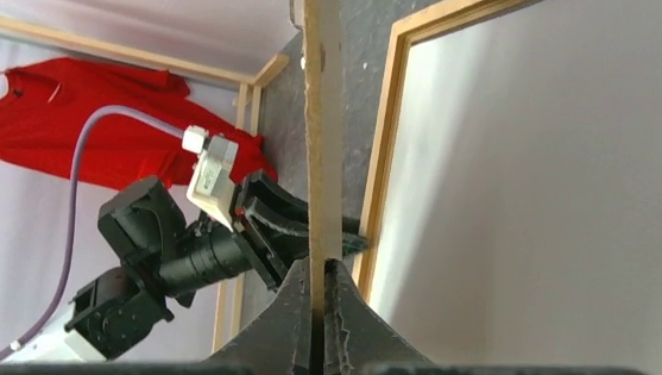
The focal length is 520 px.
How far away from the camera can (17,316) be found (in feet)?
2.765

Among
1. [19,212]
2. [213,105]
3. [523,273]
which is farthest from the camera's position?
[213,105]

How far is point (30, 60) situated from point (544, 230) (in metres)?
0.943

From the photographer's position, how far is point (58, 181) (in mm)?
892

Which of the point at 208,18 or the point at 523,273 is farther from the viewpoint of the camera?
the point at 208,18

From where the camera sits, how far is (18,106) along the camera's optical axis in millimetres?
733

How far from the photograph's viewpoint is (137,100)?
0.906m

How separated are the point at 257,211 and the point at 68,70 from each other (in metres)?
0.611

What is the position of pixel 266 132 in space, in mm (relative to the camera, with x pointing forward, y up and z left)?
(916, 96, 114)

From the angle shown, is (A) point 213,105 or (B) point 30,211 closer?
(B) point 30,211

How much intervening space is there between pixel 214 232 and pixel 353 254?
0.448 ft

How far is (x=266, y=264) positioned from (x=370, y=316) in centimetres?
38.3

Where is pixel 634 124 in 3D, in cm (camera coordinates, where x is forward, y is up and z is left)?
(28.4, 3.4, -16.6)

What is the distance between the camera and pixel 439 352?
39.9cm

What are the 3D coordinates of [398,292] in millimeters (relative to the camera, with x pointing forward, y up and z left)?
(463, -95, -61)

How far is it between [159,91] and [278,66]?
0.256 meters

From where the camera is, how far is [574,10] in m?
0.334

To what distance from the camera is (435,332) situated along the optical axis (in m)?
0.408

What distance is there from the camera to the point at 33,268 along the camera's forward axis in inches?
33.88

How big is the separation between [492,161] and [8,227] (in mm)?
817

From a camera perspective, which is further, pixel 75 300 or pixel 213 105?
pixel 213 105

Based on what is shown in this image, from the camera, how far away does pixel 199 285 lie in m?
0.497

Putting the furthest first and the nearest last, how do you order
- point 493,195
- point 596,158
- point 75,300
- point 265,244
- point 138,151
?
point 138,151 > point 75,300 > point 265,244 > point 493,195 > point 596,158
